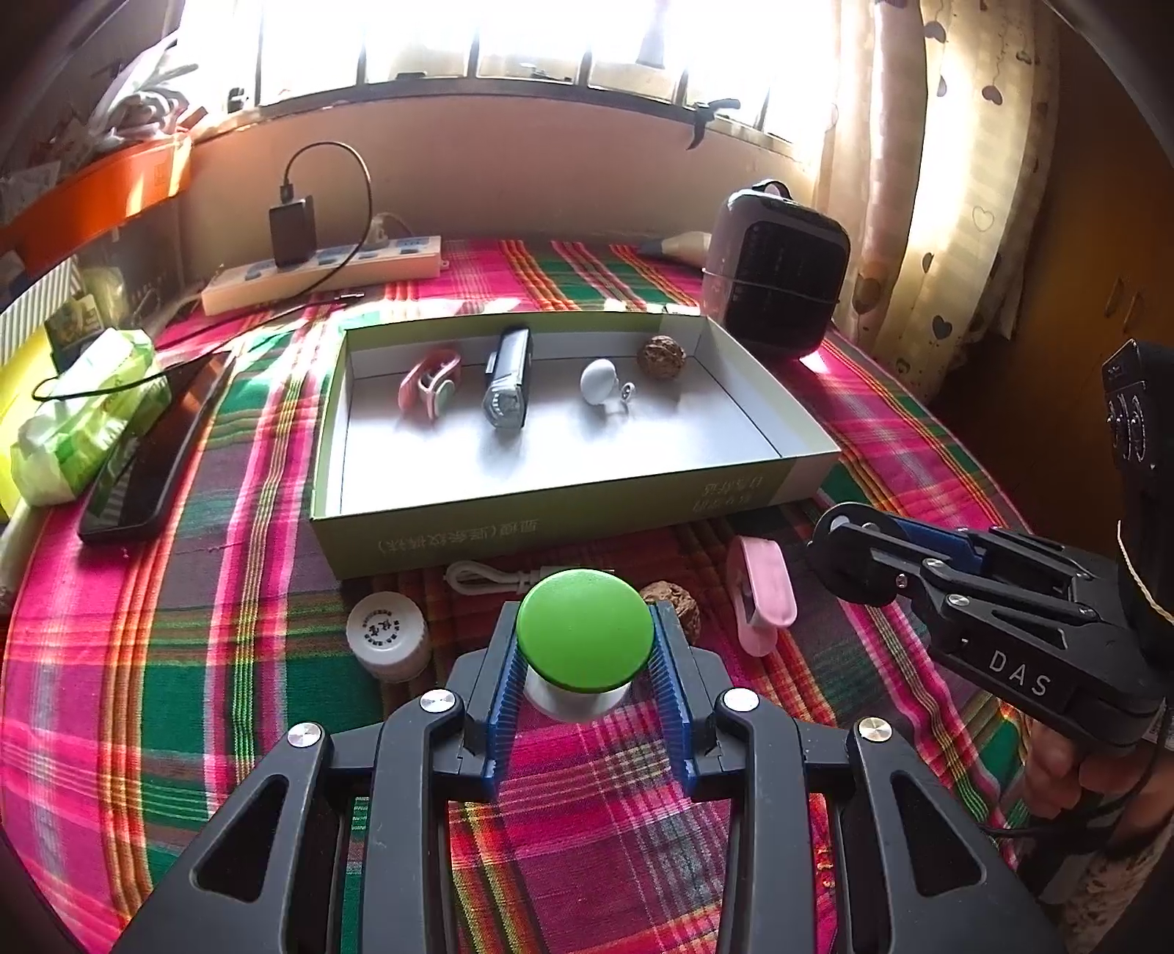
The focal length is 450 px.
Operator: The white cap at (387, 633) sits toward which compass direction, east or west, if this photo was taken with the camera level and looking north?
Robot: west
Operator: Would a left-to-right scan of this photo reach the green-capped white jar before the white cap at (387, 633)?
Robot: no
